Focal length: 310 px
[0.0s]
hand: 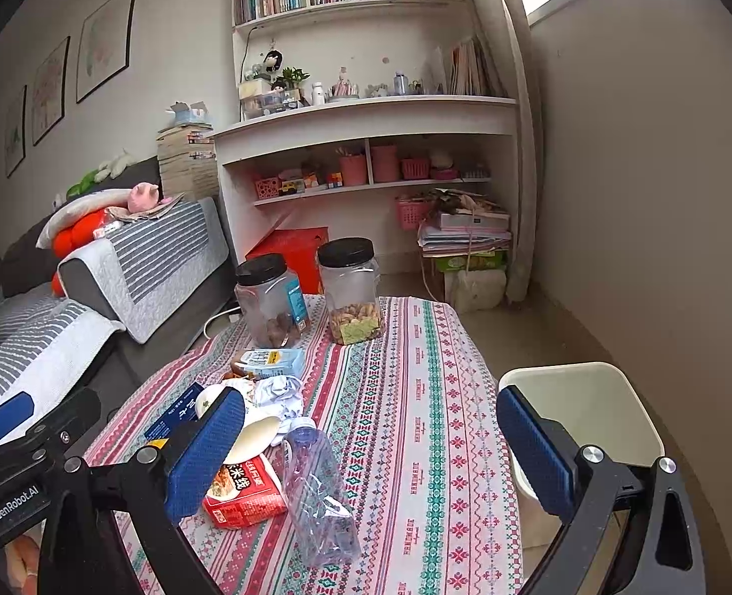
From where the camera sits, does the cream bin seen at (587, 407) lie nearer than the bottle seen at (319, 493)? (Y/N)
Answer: N
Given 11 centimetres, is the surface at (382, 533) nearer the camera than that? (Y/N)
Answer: N
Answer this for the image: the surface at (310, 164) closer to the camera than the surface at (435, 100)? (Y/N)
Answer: N
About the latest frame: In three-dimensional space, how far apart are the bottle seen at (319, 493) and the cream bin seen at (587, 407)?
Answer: 45.4 centimetres
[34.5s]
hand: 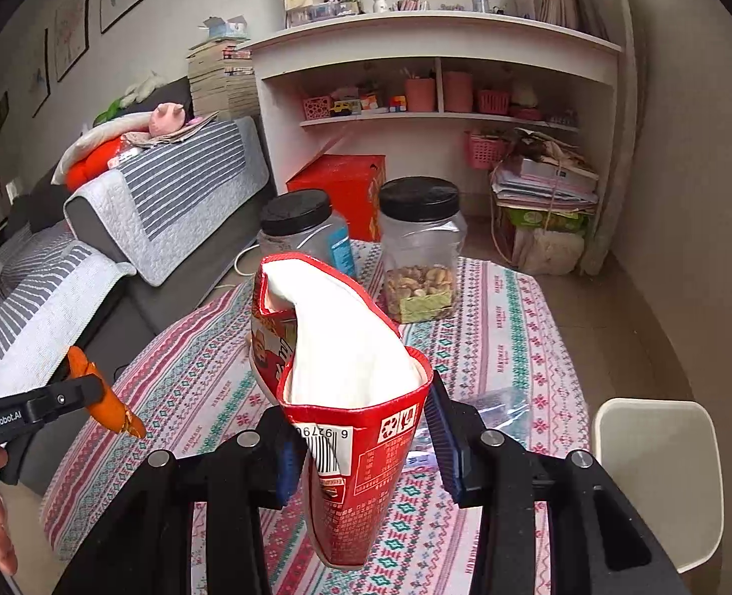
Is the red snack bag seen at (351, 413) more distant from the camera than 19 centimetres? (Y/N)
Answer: N
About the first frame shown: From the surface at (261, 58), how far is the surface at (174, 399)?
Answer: 138.7 centimetres
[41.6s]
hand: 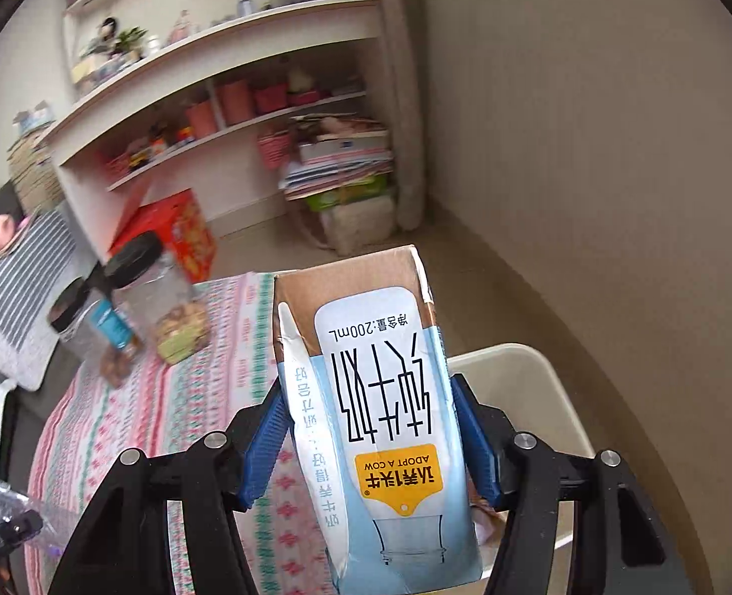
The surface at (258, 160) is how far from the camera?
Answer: 108.0 centimetres
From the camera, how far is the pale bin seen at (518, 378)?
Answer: 32.2 centimetres
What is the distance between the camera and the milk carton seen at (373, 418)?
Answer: 8.4 centimetres
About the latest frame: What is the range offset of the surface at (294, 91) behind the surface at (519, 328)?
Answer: 16.6 centimetres
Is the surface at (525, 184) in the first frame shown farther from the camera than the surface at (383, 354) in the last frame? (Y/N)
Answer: Y
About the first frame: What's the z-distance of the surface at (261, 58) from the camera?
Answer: 102.0 centimetres
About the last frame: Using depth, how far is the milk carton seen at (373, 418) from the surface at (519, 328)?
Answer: 65.9 centimetres
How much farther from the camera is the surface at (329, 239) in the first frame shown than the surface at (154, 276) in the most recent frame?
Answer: 111.4 centimetres
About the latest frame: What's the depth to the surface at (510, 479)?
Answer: 6.1 centimetres
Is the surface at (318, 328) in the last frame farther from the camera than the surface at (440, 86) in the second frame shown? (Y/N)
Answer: N
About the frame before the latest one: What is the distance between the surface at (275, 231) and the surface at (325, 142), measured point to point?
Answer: 90.6 centimetres
